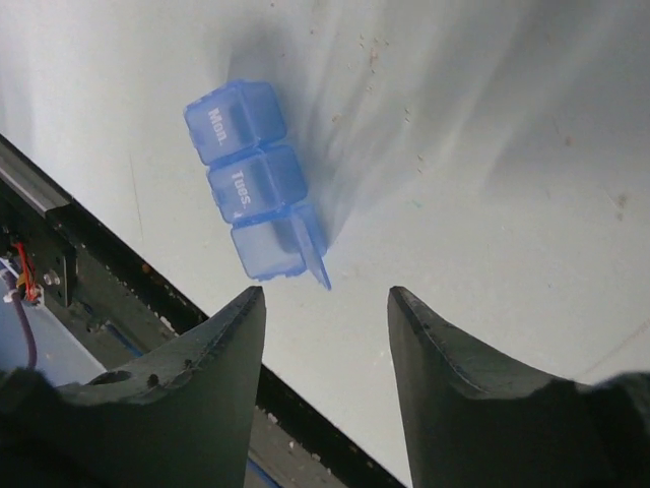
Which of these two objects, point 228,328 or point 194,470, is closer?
point 194,470

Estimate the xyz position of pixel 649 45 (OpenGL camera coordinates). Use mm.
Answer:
(90, 55, -120)

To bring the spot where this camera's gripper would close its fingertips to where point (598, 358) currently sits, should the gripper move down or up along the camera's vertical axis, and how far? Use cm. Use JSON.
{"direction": "down", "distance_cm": 2.4}

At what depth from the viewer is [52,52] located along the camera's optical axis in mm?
279

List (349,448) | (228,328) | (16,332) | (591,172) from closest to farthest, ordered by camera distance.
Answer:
(228,328), (591,172), (349,448), (16,332)

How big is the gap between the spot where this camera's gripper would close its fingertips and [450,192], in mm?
63

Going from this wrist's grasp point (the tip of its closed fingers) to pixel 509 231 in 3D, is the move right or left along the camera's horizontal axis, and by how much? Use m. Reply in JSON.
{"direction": "right", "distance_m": 0.067}

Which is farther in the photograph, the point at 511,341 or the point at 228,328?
the point at 511,341

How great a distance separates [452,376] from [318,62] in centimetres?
14.3

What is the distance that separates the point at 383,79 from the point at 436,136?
0.030m

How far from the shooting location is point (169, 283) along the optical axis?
1.064 feet

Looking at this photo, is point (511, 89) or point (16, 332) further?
point (16, 332)

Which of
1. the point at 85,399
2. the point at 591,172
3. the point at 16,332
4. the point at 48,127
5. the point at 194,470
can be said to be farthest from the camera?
the point at 16,332

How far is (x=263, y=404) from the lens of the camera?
11.28 inches

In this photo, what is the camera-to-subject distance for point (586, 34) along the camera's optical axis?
127mm

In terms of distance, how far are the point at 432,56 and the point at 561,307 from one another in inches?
4.00

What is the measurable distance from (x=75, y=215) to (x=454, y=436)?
14.22 inches

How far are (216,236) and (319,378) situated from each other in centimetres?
10.0

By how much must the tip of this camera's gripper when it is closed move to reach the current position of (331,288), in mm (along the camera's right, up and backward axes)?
(3, -4, -68)

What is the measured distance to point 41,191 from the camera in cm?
36.8

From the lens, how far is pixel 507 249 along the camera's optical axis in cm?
16.2

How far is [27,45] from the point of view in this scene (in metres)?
0.291

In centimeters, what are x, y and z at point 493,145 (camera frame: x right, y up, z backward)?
(5.9, 3.4, -15.2)

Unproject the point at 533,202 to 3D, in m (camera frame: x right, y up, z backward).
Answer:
(0.073, 0.014, -0.151)

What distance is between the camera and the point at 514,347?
174 millimetres

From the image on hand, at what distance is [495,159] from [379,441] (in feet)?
0.540

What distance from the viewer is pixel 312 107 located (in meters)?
0.187
